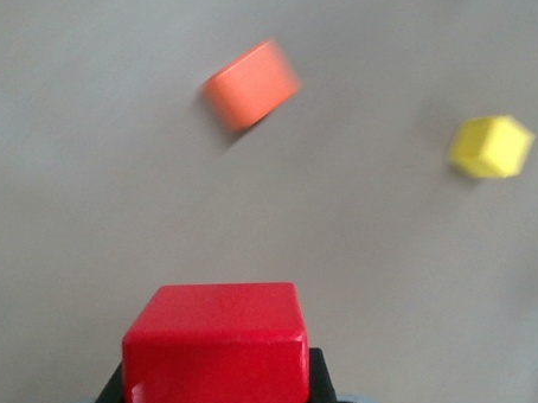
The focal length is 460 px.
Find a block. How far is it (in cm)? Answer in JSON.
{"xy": [217, 352], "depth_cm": 12.3}
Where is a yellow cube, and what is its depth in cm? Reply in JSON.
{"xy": [491, 146], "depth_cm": 47.0}
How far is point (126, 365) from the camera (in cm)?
12.6
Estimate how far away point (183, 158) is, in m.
0.399
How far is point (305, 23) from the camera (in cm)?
43.9
